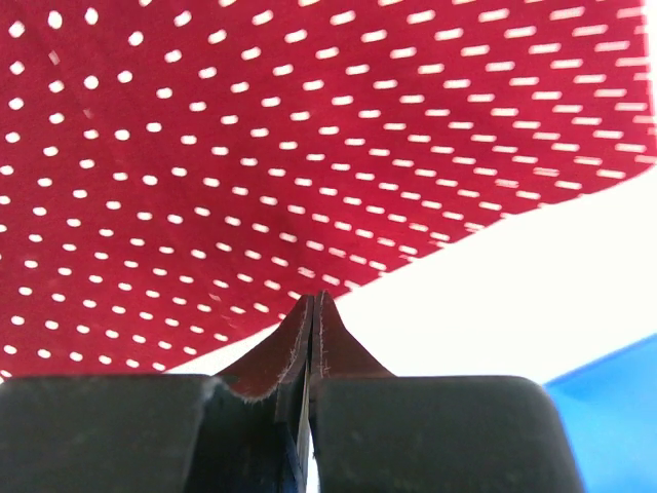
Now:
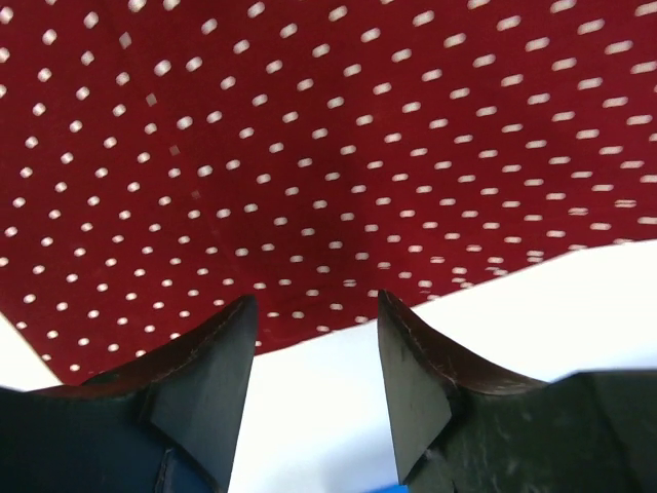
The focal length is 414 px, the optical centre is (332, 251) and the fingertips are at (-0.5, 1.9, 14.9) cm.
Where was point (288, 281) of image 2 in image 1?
[246, 276]
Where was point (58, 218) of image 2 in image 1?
[4, 232]
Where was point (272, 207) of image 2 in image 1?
[223, 208]
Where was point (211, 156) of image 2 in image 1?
[157, 164]
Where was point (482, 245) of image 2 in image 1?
[424, 222]
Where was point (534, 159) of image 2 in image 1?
[461, 139]
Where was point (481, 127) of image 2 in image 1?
[410, 114]
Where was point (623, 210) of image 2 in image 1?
[544, 177]
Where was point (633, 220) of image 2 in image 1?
[552, 185]
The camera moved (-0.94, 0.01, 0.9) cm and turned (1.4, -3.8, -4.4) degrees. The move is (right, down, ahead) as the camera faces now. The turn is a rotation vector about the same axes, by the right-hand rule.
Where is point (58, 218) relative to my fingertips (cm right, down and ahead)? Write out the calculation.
Match in image 1: (4, 232)
Lens distortion: small
With the camera's turn undone = (4, 232) rotated by (-1.4, 3.8, 4.4) degrees = (49, 220)
Shift in x = 49 − 58 = -9 px, too small to triangulate
Estimated depth ≈ 15.6 cm
Right of the camera ≈ -10.5 cm
Down from the camera ≈ -1.3 cm
Offset = (right, down, depth) − fingertips = (-10.5, -1.3, 15.6) − (-0.5, 1.9, 14.9) = (-10.0, -3.2, 0.7) cm
Would closing now pinch that exact spot? no
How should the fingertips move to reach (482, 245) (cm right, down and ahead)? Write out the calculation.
Match in image 1: (424, 222)
Lens distortion: small
With the camera's turn undone = (424, 222) rotated by (-1.4, 3.8, 4.4) degrees = (455, 240)
Shift in x = 455 − 482 = -27 px
Pixels from centre = 455 − 332 = 123 px
Depth = (focal length × move right − pixels from centre × move ahead) / shift = (414 × (-0.94) − 123 × 0.9) / (-27) = (-389.16 − 110.7) / (-27) = -499.86 / (-27) = 18.5 cm
Right of the camera = (x − centre x) × depth / focal length = (482 − 332) × 18.5 / 414 = 6.7 cm
Down from the camera = (y − centre y) × depth / focal length = (245 − 251) × 18.5 / 414 = -0.3 cm
Offset = (right, down, depth) − fingertips = (6.7, -0.3, 18.5) − (-0.5, 1.9, 14.9) = (7.2, -2.2, 3.6) cm
Would closing now pinch that exact spot? no
